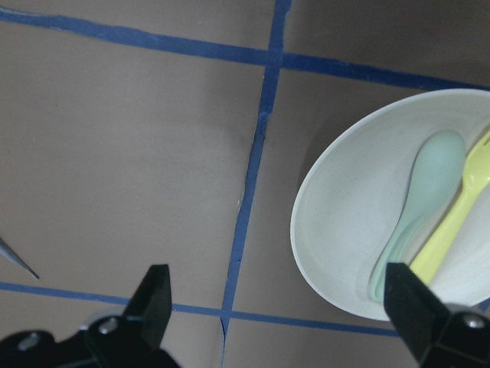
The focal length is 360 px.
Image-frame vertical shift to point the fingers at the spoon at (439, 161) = Up.
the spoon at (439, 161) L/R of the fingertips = Right.
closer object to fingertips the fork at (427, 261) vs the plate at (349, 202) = The plate.
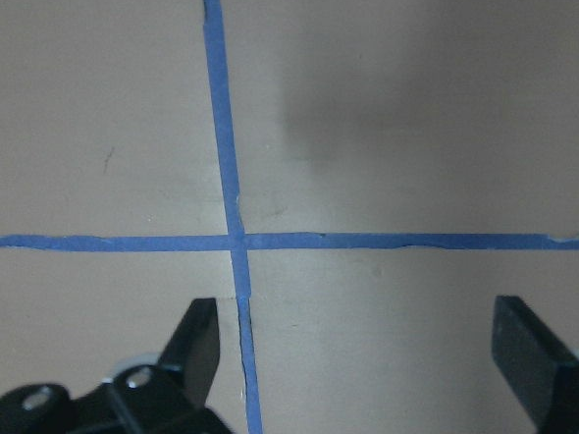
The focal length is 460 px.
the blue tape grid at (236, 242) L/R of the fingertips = Left.
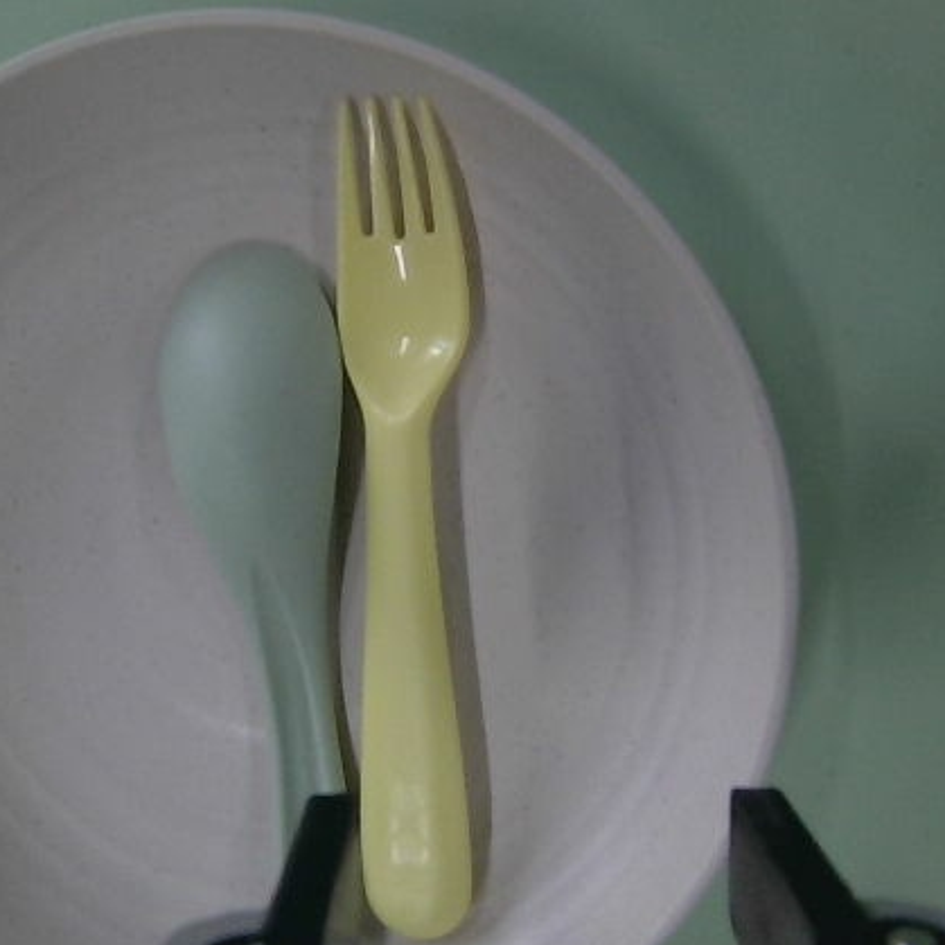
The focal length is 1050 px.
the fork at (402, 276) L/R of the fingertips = Left.
